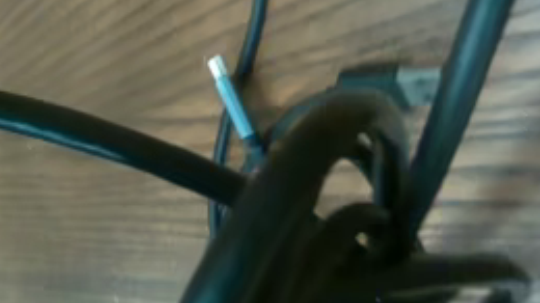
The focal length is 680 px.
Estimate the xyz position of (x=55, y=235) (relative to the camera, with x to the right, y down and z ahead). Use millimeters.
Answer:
(-111, 44, 337)

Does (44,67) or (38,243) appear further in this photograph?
(38,243)

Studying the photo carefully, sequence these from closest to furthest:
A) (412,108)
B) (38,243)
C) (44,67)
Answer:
1. (412,108)
2. (44,67)
3. (38,243)

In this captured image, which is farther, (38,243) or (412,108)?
(38,243)

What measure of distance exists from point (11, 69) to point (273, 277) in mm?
280

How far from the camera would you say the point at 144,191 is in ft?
0.93

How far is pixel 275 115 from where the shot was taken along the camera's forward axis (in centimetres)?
23.0

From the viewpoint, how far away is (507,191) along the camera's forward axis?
190 mm

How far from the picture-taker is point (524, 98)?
0.591 feet

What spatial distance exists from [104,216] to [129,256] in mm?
22

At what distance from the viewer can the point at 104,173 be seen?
0.30 meters

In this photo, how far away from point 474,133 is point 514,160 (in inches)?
0.47

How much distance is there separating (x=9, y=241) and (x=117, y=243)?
102 millimetres

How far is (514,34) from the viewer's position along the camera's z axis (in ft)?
0.58

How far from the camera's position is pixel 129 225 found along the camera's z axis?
0.29 m

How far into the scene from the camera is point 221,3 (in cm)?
23.0

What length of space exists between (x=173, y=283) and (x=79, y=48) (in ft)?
0.36

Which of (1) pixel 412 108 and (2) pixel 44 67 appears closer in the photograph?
(1) pixel 412 108

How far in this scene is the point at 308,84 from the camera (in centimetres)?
21.9

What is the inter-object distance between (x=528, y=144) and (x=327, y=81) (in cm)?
6.1

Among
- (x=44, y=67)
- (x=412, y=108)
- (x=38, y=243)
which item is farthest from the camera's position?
(x=38, y=243)

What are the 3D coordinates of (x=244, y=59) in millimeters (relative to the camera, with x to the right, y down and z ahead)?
(-9, -31, 229)

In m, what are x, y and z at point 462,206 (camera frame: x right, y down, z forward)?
(0.053, 0.015, 0.199)
